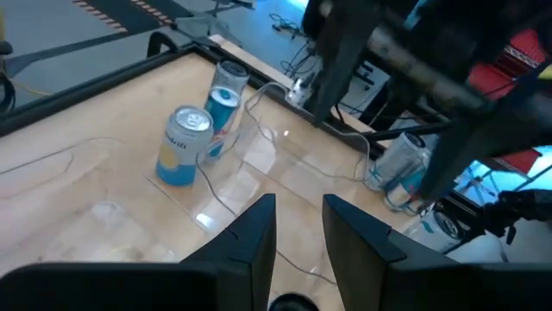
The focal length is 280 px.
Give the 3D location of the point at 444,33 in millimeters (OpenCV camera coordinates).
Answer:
(104, -78, 173)

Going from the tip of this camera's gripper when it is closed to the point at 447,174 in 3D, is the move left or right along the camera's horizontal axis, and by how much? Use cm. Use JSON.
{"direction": "right", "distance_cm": 9.4}

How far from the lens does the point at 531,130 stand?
16.5cm

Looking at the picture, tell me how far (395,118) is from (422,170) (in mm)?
656

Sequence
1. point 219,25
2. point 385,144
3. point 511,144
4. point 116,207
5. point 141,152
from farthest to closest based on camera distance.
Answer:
point 219,25 → point 385,144 → point 141,152 → point 116,207 → point 511,144

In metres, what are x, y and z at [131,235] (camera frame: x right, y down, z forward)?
(-0.192, 0.100, 0.364)

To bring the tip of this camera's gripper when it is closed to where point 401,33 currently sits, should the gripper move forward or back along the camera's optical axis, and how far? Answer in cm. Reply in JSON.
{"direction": "forward", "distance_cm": 7.0}

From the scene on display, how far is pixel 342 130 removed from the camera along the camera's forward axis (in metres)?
0.781

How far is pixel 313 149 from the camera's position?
683mm

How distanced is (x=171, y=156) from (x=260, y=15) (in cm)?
396.2

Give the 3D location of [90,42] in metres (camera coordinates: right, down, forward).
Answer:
(-1.340, -0.828, 1.978)

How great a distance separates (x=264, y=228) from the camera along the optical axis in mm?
74

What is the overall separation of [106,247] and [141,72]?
39.3 centimetres

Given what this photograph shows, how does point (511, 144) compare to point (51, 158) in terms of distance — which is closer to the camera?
point (511, 144)

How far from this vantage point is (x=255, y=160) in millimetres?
566

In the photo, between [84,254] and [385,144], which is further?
[385,144]

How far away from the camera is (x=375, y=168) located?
2.136 feet

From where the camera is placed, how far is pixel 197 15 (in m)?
3.020

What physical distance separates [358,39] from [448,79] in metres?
0.069

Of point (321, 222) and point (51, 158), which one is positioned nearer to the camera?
point (51, 158)

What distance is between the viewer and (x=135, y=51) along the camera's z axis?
213.5cm

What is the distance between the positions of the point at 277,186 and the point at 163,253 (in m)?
0.242

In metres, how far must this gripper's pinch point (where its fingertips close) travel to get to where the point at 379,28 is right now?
0.137

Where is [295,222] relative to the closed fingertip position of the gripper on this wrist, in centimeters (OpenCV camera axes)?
(2.0, 9.5, 39.0)

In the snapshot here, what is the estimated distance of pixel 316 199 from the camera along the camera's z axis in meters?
0.565

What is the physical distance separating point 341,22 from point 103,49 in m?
2.330

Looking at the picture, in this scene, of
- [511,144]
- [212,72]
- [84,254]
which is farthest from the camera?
[212,72]
